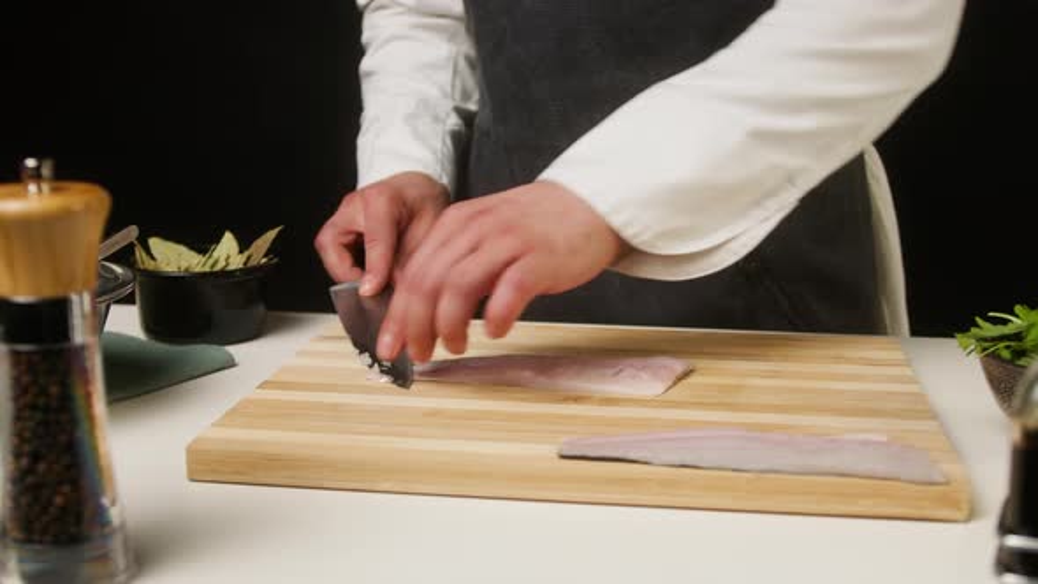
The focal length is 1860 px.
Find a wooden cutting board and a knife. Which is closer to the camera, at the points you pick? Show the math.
Wooden cutting board: at (530, 426), depth ≈ 102.6 cm
Knife: at (368, 328), depth ≈ 113.8 cm
Compare the depths: 102.6 < 113.8
Closer: wooden cutting board
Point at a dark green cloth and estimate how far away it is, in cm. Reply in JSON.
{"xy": [155, 365], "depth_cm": 114.9}
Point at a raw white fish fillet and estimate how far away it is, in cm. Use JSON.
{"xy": [764, 454], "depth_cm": 97.1}
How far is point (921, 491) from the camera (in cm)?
94.4
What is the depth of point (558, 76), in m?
1.337
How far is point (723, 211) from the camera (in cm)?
114.1
